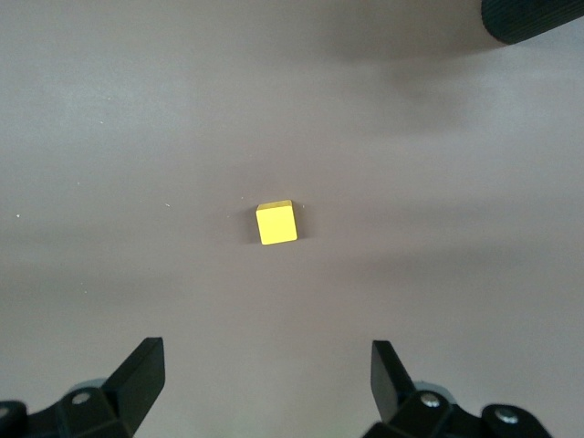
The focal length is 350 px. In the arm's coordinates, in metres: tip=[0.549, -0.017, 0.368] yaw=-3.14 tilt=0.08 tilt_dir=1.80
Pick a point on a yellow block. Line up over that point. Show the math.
Yellow block: at (276, 224)
Going straight down, the gripper lands at: (279, 219)
Error right in the picture ≈ -0.004 m
Error up in the picture ≈ -0.006 m
Picture right, in the arm's axes = (cos(yaw), sin(yaw)) = (cos(-3.14), sin(-3.14)) = (-1.000, -0.002)
Picture up, in the arm's axes = (-sin(yaw), cos(yaw)) = (0.002, -1.000)
Move = error right × picture right + error up × picture up = -0.004 × (-1.000, -0.002) + (-0.006) × (0.002, -1.000) = (0.004, 0.006) m
Goal = tip + move = (0.549, -0.017) + (0.004, 0.006) = (0.553, -0.011) m
Length of the move = √(0.004² + 0.006²) = 0.007 m
Lined up before moving (within 0.02 m)? 0.007 < 0.02, so yes
